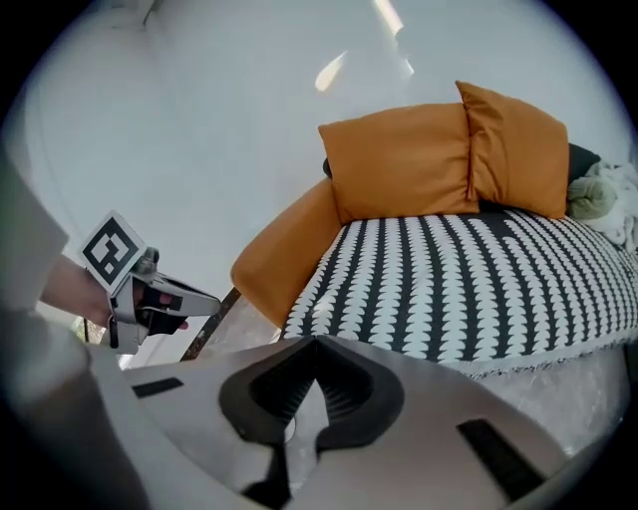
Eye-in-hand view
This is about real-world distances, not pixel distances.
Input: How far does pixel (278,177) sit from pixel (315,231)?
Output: approximately 20.0 in
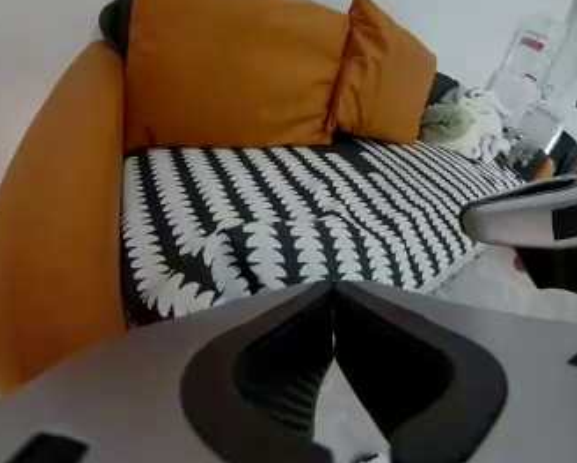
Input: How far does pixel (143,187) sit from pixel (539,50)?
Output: approximately 78.2 in
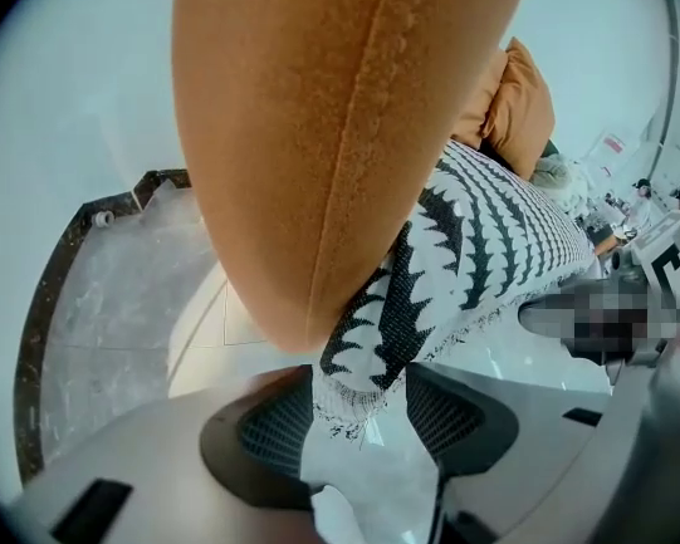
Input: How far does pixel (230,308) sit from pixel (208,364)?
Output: approximately 5.0 in
